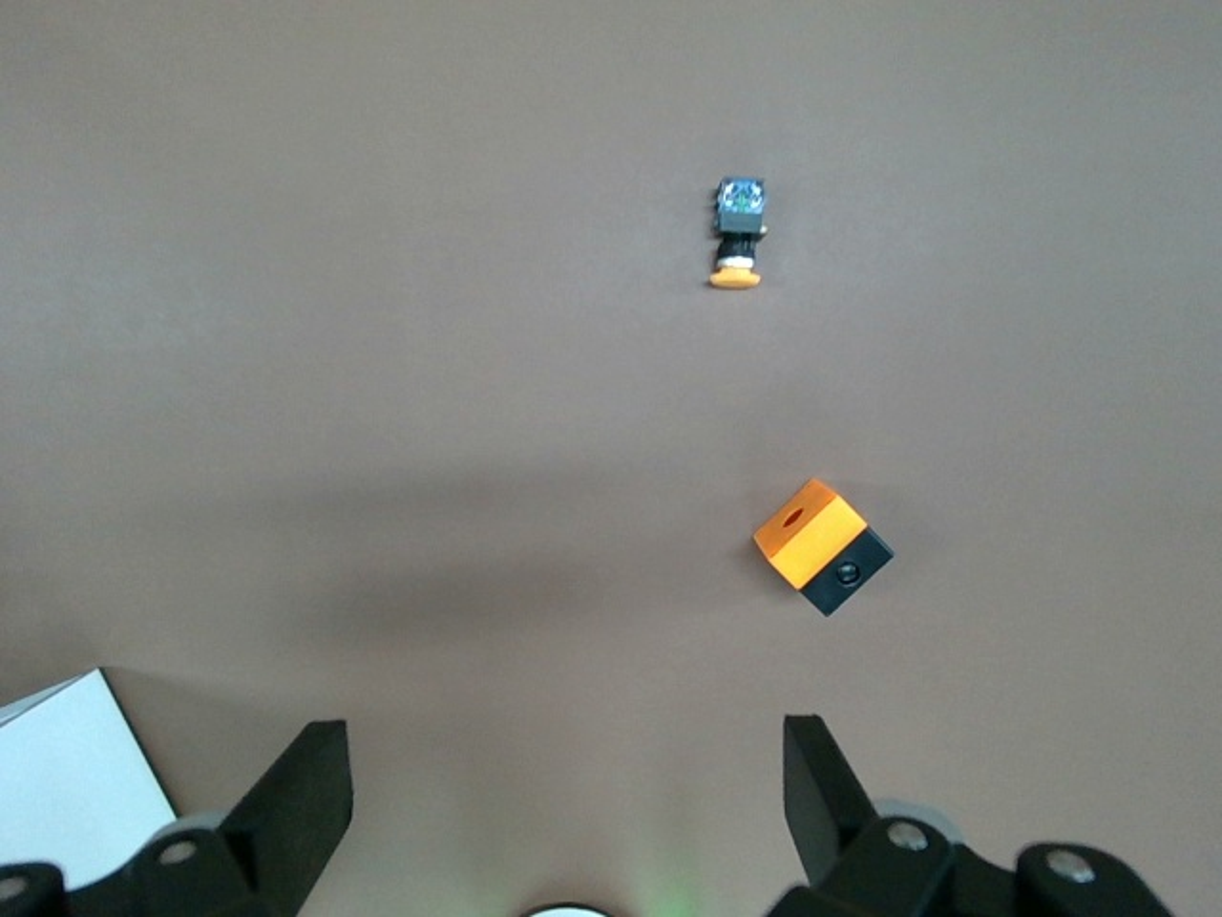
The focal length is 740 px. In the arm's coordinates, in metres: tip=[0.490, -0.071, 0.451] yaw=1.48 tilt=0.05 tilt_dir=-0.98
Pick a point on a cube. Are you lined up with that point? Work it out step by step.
Cube: at (821, 545)
Where the gripper would land: (617, 453)
Offset right in the picture ≈ 0.153 m
Offset up in the picture ≈ -0.061 m
Picture right, in the arm's axes = (cos(yaw), sin(yaw)) = (cos(1.48), sin(1.48)) = (0.091, 0.996)
Picture up, in the arm's axes = (-sin(yaw), cos(yaw)) = (-0.996, 0.091)
Move = offset right * picture right + offset up * picture up = 0.153 * (0.091, 0.996) + (-0.061) * (-0.996, 0.091) = (0.075, 0.147) m
Target = tip + move = (0.490, -0.071) + (0.075, 0.147) = (0.565, 0.076) m
Distance to move = sqrt(0.075^2 + 0.147^2) = 0.165 m
Lined up (within 0.02 m)? 0.165 >= 0.02, so no
